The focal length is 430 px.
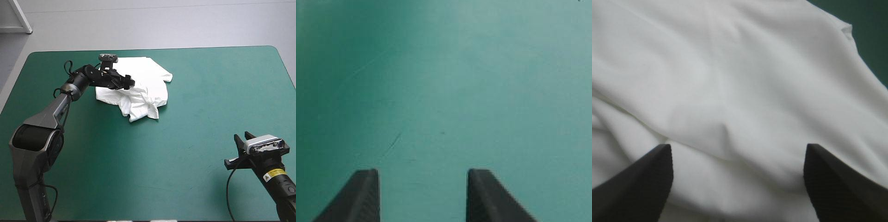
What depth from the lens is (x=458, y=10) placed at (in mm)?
496

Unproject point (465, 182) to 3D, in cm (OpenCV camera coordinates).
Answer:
(1.5, 5.2, 32.5)

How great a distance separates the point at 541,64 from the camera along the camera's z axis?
1.446ft

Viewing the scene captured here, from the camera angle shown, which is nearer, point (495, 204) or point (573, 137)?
point (495, 204)

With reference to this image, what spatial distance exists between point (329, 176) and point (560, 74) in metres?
0.246

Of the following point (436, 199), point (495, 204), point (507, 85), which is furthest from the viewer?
point (507, 85)

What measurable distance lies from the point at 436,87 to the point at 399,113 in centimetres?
4.9

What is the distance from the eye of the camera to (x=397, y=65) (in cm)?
41.2

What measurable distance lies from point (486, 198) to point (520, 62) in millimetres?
351

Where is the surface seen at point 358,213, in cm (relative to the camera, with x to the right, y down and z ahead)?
(-1.8, 2.2, 9.3)

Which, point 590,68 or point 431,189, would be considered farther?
point 590,68

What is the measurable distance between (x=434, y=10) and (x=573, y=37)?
0.156m

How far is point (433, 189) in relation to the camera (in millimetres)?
316

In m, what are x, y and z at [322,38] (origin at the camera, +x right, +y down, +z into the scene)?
(-0.122, -0.072, 0.427)

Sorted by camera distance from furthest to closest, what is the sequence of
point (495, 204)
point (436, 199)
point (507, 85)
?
point (507, 85) > point (436, 199) > point (495, 204)

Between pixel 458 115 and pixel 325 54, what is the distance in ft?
0.472

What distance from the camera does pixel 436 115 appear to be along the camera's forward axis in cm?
37.0

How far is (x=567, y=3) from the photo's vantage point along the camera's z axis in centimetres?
53.5

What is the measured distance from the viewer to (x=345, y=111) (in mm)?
360

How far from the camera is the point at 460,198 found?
1.032ft

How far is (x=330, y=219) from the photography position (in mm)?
91

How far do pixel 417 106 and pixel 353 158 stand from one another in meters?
0.077

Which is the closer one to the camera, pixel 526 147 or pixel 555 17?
pixel 526 147
